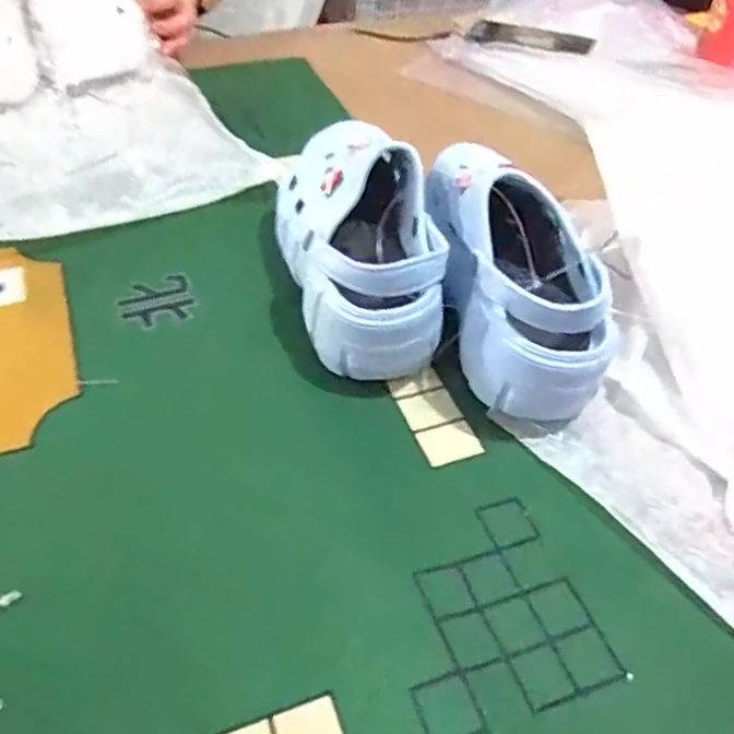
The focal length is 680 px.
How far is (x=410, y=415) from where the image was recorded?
471 mm

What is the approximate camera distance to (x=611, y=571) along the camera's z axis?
0.399 meters

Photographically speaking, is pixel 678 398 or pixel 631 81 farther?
pixel 631 81

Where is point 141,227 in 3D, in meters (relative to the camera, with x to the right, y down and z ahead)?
(-0.193, -0.119, 0.581)

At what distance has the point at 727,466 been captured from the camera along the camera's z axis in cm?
44.0

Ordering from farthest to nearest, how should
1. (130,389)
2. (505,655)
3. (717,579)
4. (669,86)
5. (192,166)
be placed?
(669,86) > (192,166) > (130,389) > (717,579) > (505,655)

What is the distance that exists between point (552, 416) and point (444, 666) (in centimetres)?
17.6

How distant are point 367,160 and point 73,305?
243mm

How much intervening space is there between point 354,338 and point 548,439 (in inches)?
5.77

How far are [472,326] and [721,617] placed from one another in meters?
0.227

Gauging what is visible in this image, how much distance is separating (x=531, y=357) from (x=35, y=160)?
45.1 cm

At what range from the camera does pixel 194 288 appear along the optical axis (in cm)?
53.1

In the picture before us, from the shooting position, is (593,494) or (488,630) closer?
(488,630)

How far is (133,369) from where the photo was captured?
0.469 metres

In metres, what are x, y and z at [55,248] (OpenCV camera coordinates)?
(-0.253, -0.096, 0.552)

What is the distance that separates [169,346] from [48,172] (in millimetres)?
220

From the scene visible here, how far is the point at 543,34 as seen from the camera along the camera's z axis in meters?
0.922

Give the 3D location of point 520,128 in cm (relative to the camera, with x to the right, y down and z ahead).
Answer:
(17.0, -26.4, 75.5)

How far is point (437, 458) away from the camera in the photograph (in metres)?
0.447

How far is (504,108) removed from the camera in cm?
77.5

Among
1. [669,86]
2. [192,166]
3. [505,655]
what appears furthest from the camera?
[669,86]

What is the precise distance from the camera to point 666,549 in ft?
1.333

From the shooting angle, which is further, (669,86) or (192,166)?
(669,86)
